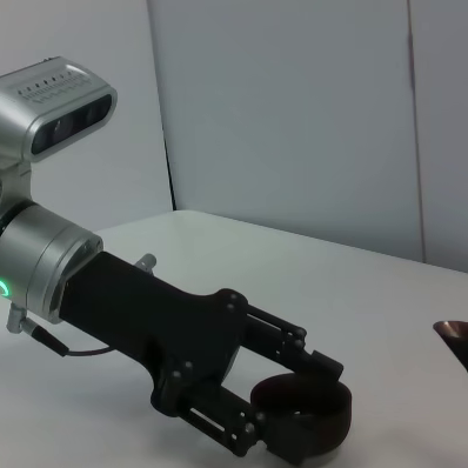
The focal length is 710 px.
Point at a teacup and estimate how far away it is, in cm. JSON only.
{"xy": [308, 421], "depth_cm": 35.8}
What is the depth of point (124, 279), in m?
0.39
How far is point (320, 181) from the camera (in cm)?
76.0
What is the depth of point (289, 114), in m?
0.77
